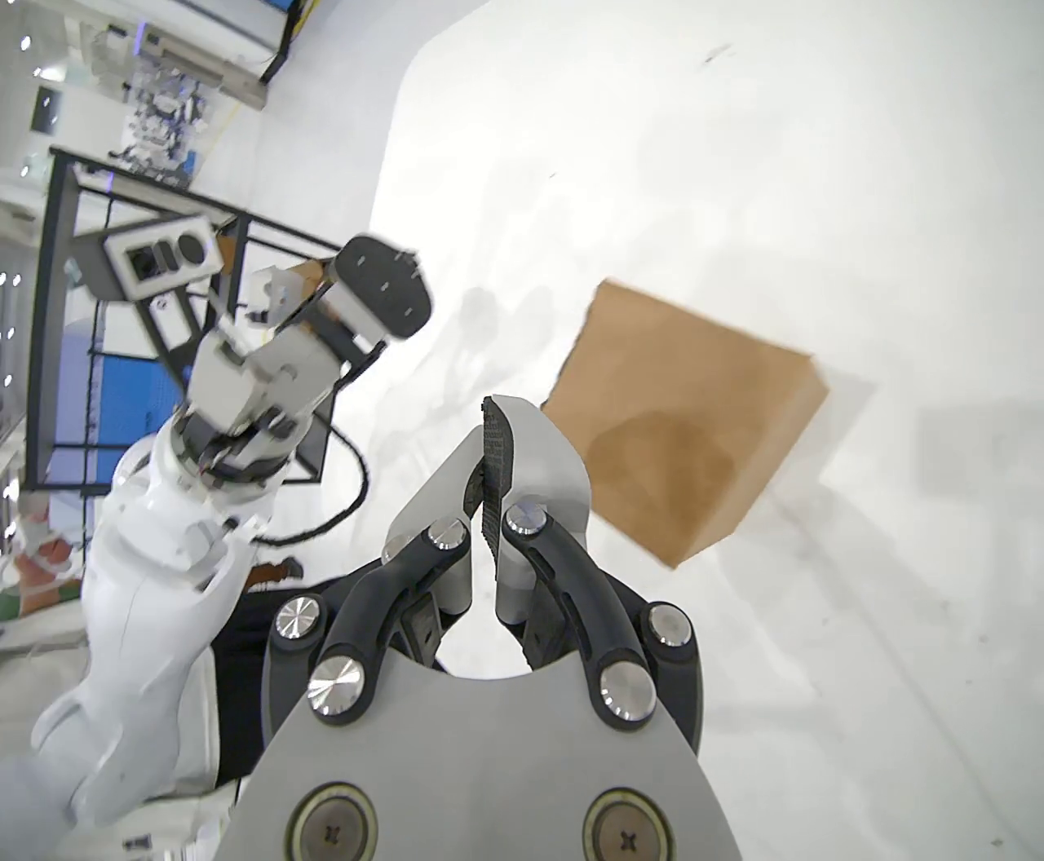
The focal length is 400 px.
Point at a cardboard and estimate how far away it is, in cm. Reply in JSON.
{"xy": [679, 411], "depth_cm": 13.2}
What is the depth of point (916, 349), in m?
0.14
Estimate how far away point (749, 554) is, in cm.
18.2
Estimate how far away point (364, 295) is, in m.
0.22
